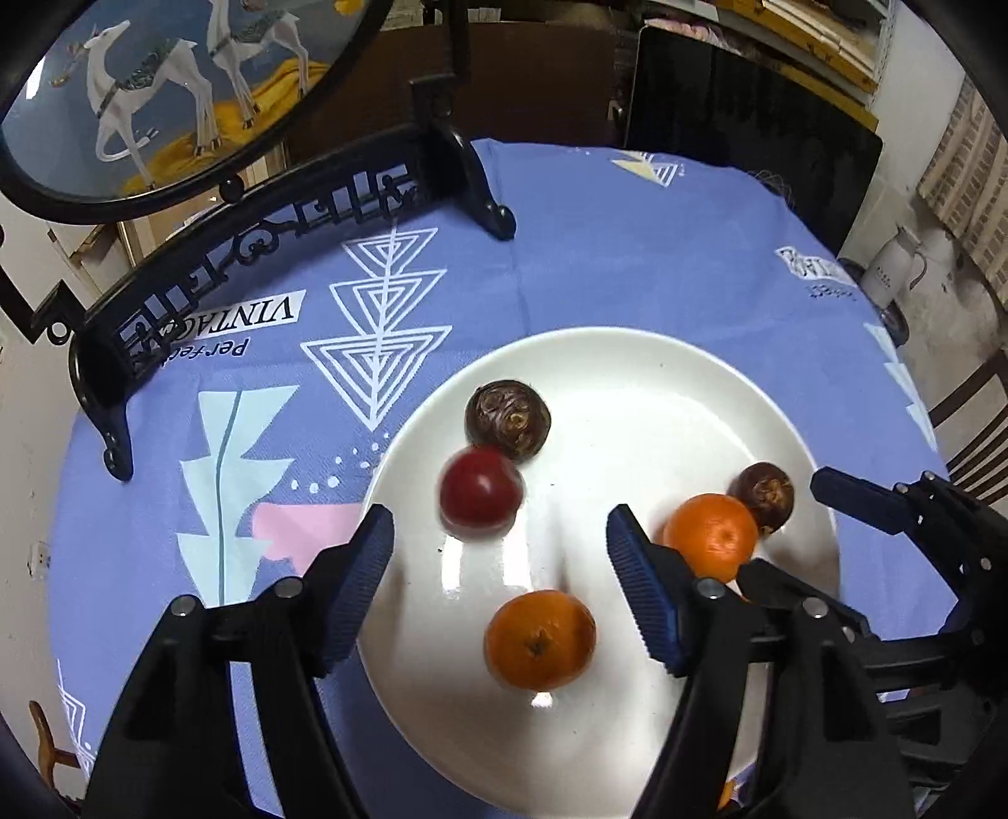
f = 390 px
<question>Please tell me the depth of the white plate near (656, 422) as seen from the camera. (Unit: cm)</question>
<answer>20.9 centimeters.</answer>
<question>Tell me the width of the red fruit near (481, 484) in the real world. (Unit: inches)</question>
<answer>Roughly 1.4 inches.</answer>
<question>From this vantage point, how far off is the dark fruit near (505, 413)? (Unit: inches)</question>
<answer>I'd say 7.2 inches.</answer>
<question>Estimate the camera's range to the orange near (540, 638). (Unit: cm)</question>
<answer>12.5 centimeters.</answer>
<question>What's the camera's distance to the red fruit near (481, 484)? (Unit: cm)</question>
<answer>About 16.0 centimeters.</answer>
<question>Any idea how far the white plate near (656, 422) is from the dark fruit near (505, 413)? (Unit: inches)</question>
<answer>Close to 3.6 inches.</answer>
